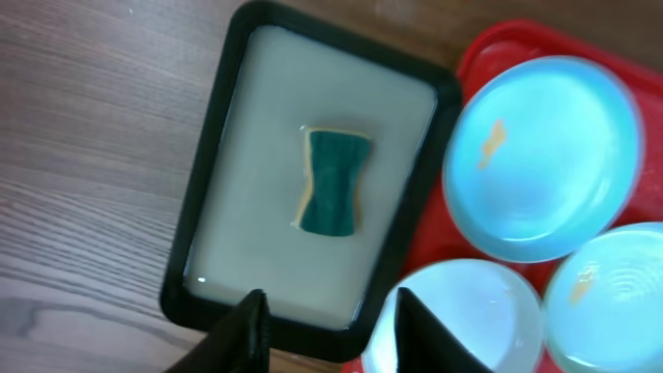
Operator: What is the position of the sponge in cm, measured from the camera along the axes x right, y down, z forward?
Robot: [0.4, -3.1, 27.1]
